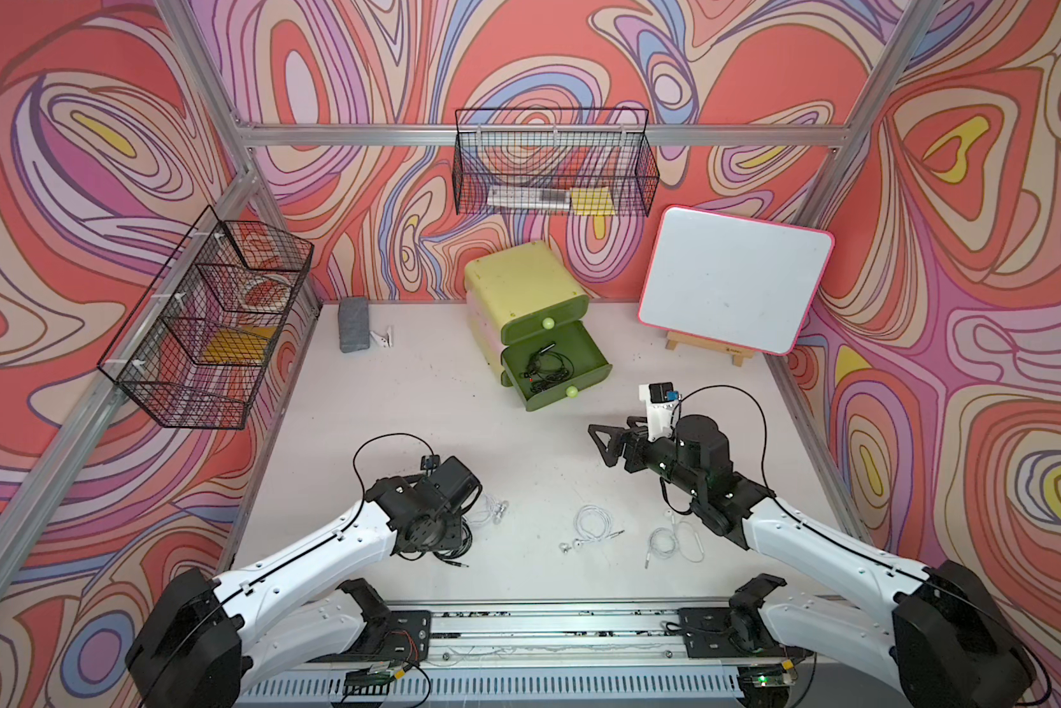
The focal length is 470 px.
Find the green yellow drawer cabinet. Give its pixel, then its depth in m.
(525, 309), 0.907 m
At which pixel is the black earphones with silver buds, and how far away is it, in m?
(541, 379), 0.960 m
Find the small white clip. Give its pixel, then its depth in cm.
(384, 341), 111.3 cm
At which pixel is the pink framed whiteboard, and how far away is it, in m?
(733, 279), 1.032 m
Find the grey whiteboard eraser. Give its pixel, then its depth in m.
(354, 315), 1.162 m
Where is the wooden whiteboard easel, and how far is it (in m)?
(738, 355), 1.074 m
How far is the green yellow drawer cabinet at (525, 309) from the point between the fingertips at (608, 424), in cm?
26.8
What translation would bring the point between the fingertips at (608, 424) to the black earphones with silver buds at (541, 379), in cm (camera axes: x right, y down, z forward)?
-11.3, -7.2, 12.3
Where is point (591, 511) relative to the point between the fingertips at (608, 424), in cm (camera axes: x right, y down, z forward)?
-2.5, 16.9, 3.9
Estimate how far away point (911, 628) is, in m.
0.41
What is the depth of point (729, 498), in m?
0.63
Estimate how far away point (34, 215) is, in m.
0.54
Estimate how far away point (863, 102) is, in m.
0.86
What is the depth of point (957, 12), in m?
0.70
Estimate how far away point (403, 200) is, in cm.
104.2
